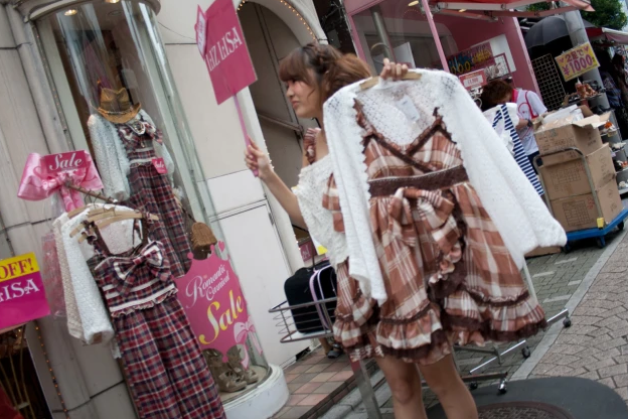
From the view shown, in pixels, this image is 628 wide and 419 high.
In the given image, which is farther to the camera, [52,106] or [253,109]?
[253,109]

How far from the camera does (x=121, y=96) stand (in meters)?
4.60

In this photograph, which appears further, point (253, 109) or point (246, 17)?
point (246, 17)

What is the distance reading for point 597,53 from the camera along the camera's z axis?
15.6 m

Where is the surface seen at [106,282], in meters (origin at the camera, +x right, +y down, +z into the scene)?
(-1.25, 0.44, 3.88)

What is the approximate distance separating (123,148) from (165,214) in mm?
547

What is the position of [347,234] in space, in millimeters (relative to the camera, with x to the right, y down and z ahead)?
(133, 96, 2475)

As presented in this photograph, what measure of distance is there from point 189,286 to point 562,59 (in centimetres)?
917

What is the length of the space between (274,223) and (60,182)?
2881 mm

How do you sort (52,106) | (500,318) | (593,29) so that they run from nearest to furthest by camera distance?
(500,318) → (52,106) → (593,29)

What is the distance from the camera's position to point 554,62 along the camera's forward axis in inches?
569

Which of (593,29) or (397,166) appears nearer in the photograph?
(397,166)

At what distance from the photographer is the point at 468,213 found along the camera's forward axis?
2.39m

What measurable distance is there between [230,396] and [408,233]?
111 inches

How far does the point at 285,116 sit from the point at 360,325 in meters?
6.73

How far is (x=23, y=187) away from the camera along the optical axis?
3.77 meters

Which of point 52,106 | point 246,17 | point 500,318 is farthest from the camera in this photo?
point 246,17

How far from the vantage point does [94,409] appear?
4.32 m

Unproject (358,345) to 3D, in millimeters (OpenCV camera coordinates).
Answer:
(188, 569, 2646)

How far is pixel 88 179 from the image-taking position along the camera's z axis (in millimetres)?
4078

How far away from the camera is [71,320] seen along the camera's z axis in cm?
384

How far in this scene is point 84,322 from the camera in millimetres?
3761

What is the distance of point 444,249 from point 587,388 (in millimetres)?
1742
